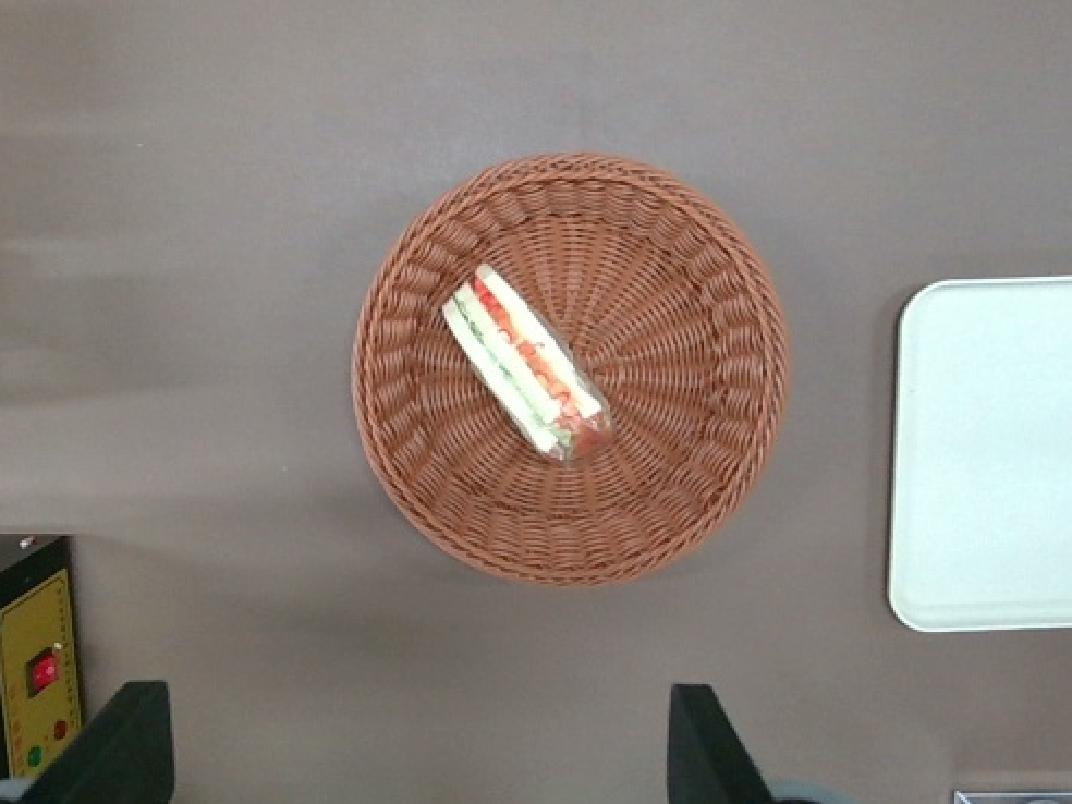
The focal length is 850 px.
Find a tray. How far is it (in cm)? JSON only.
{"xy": [1038, 391], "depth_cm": 61.4}
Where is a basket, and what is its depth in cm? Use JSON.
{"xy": [661, 299], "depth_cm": 59.7}
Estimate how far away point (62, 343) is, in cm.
62.4
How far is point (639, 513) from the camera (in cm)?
61.0
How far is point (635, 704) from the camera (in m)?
0.663
